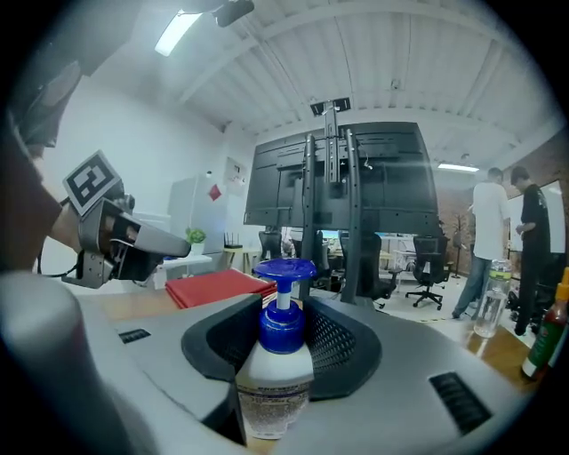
The z-distance from the camera to the point at (365, 242) is one hundred eighteen centimetres.
Measured from the camera, the point at (181, 168) sits behind the point at (391, 156) by one hundred seven centimetres.
The distance from the camera to the point at (172, 269) comes out to one hundred thirteen centimetres.
Seen from the camera, the point at (262, 236) lies at a depth of two hundred sixty-eight centimetres.
The point at (276, 116) has a depth from the camera of two hundred three centimetres.
The point at (240, 130) is at a depth of two hundred twenty-eight centimetres.
The direct distance between the point at (172, 269) and the point at (391, 156) works out to one hundred ninety-six centimetres.
